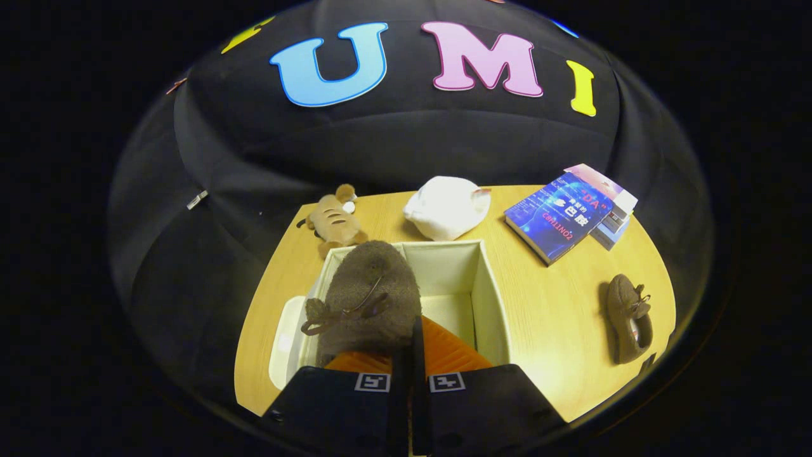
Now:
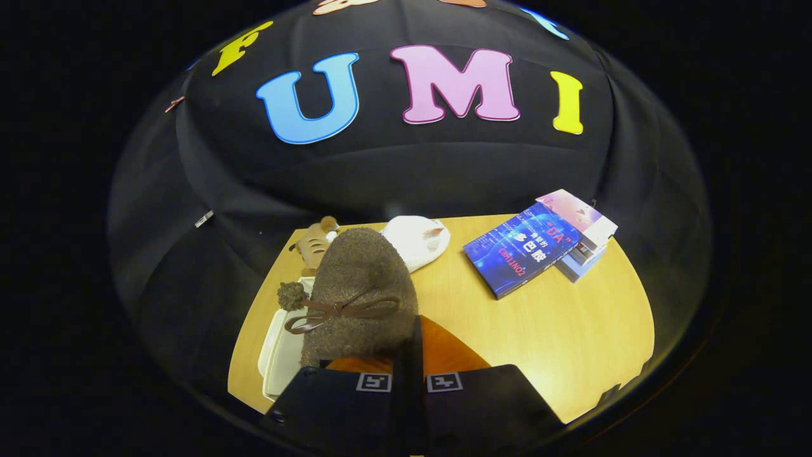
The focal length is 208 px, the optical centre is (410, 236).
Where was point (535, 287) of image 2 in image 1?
[577, 254]
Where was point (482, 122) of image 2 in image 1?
[509, 96]
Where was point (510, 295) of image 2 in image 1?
[559, 261]
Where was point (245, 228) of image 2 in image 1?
[244, 208]
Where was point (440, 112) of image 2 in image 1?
[470, 81]
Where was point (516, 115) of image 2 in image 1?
[540, 93]
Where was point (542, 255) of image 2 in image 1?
[584, 219]
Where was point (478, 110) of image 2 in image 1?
[506, 84]
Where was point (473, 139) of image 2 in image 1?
[501, 110]
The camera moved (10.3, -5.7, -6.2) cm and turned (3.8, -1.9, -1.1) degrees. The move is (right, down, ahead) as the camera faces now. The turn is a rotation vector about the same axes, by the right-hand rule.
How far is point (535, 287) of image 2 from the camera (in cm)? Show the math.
Same point in image 1: (577, 254)
Lens distortion: too large to triangulate
Depth by eye ≈ 41.1 cm
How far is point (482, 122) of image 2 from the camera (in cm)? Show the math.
Same point in image 1: (509, 96)
Lens distortion: too large to triangulate
Depth by eye ≈ 50.4 cm
